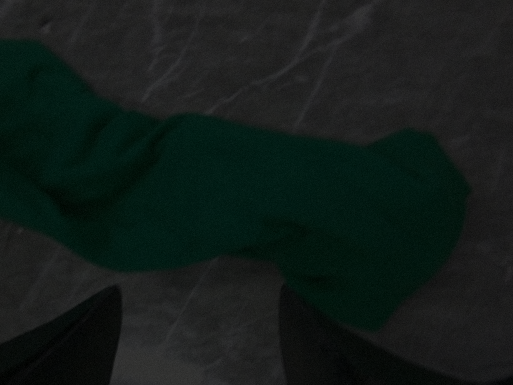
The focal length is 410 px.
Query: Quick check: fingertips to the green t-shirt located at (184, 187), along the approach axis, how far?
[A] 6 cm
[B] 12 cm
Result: B
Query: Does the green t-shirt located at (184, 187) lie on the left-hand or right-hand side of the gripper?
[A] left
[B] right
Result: A
